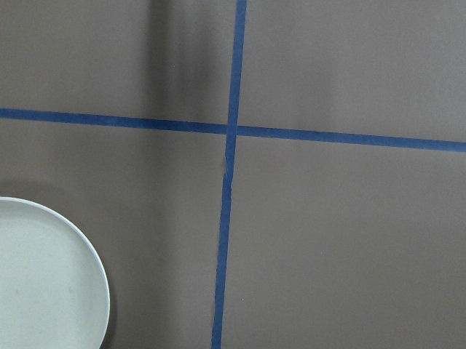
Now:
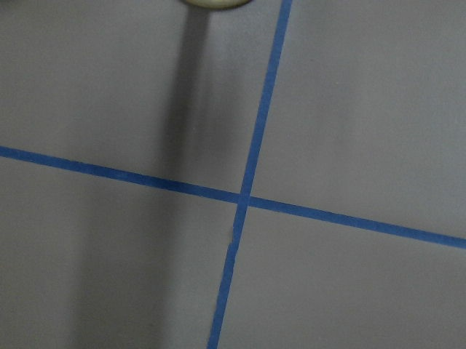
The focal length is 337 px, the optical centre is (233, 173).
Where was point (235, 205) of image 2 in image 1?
[224, 136]
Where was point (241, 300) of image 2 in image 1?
[242, 226]
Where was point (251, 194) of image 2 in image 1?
[238, 123]
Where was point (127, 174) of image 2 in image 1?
[116, 120]
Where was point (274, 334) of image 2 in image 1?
[278, 254]
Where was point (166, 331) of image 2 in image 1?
[175, 264]
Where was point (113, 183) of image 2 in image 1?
[104, 130]
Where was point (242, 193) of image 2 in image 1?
[229, 123]
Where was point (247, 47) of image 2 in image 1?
out of view
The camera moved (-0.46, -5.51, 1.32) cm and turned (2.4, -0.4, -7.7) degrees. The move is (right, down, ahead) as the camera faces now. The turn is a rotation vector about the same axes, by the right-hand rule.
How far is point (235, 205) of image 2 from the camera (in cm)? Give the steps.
Same point in image 1: (224, 136)
Lens distortion: small
Without the rotation = (224, 136) rotated by (-2.4, 0.4, 7.7) degrees = (230, 149)
Disparity in y = 149 − 205 = -56 px
Pixels from centre = 149 − 173 = -24 px
Depth = (focal length × move down − pixels from centre × move ahead) ÷ disparity = (337 × (-5.51) − (-24) × 1.32) ÷ (-56) = (-1856.87 − (-31.68)) ÷ (-56) = -1825.19 ÷ (-56) = 32.6 cm
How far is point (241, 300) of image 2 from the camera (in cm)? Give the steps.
Same point in image 1: (242, 226)
Lens distortion: small
Without the rotation = (242, 226) rotated by (-2.4, 0.4, 7.7) degrees = (236, 241)
Disparity in y = 241 − 300 = -59 px
Pixels from centre = 241 − 173 = 68 px
Depth = (focal length × move down − pixels from centre × move ahead) ÷ disparity = (337 × (-5.51) − 68 × 1.32) ÷ (-59) = (-1856.87 − 89.76) ÷ (-59) = -1946.63 ÷ (-59) = 33.0 cm
